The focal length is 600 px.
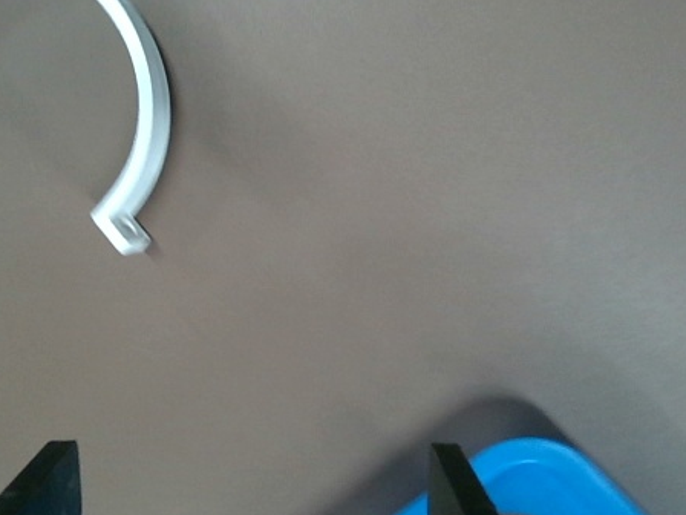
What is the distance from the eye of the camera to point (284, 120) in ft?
1.011

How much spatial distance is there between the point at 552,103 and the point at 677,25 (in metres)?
0.063

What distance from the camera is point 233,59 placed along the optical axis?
302 mm

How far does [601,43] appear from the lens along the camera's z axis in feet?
0.950

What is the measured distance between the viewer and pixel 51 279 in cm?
33.9

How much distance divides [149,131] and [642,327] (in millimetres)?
272

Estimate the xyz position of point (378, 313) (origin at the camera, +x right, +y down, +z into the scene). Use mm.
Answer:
(19, 31, 329)

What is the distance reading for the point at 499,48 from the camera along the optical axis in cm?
29.3

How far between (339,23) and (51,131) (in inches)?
6.65

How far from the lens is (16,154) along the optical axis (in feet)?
1.058

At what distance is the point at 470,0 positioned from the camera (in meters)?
0.289

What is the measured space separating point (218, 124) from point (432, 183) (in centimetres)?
11.7

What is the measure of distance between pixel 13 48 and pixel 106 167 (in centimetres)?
8.2

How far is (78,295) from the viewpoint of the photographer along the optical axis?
340mm

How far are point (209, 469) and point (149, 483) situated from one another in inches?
1.66

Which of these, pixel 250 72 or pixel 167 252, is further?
pixel 167 252

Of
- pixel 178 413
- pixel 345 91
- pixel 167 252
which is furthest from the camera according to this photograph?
pixel 178 413

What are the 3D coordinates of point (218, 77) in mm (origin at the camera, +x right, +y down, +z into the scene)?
(-66, -94, 305)

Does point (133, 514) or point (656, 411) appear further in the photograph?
point (133, 514)

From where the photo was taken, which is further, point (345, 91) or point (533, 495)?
point (533, 495)

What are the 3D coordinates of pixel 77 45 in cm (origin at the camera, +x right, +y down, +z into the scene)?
(-14.3, -11.4, 30.6)

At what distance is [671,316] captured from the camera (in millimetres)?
318

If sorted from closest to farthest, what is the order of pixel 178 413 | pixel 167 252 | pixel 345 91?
pixel 345 91
pixel 167 252
pixel 178 413
